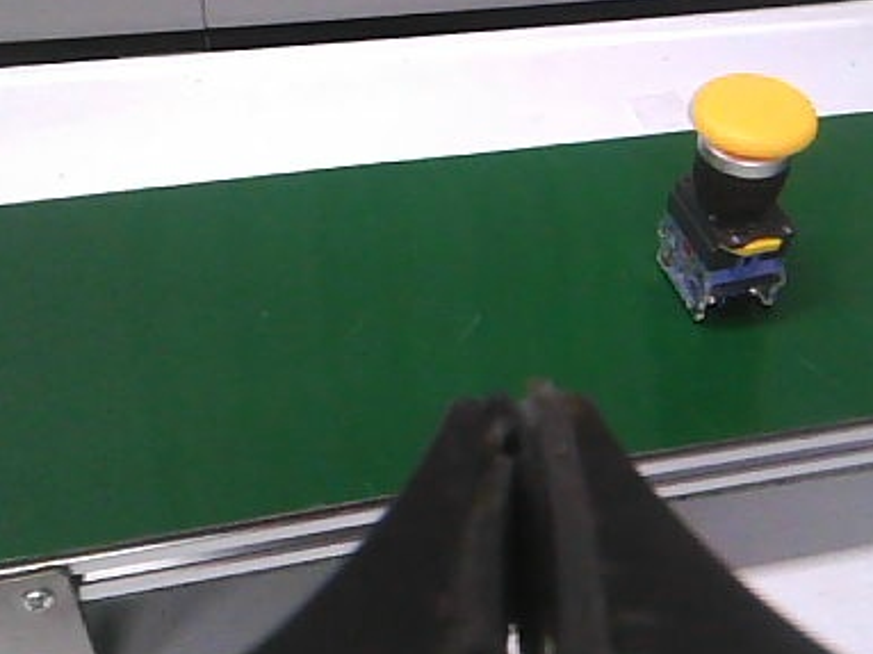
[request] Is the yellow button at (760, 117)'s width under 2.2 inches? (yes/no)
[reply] yes
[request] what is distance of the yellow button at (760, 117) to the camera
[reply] roughly 13 inches
